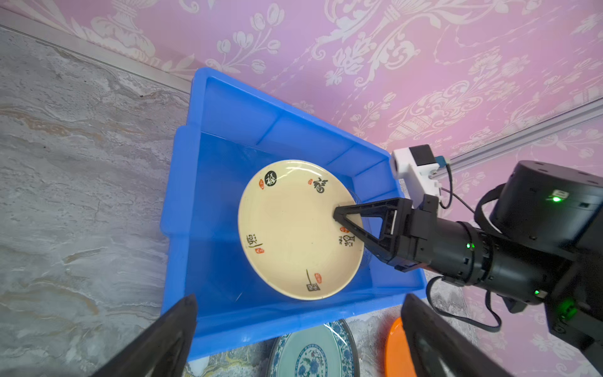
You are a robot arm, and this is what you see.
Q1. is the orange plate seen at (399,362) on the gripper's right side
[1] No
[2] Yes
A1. 2

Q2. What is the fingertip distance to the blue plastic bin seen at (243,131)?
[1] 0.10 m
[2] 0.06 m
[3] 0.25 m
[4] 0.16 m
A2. 3

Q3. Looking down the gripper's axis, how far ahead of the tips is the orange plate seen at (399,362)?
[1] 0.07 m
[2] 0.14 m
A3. 2

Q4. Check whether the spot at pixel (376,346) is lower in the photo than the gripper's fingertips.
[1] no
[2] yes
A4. 2

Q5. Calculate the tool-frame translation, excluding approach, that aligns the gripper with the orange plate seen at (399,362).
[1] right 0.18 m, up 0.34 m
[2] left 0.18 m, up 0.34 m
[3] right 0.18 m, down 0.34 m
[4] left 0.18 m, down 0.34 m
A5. 3

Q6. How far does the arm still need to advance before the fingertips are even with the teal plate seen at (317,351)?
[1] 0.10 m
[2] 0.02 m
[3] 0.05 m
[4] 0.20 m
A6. 1

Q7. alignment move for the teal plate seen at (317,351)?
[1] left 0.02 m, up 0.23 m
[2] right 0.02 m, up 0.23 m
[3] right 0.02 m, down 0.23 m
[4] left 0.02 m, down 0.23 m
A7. 3

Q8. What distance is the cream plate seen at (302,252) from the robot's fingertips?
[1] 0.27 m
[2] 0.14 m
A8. 2

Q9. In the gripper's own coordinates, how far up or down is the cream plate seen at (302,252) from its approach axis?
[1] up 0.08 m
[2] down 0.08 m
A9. 2

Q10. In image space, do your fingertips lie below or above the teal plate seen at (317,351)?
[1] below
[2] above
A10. 2

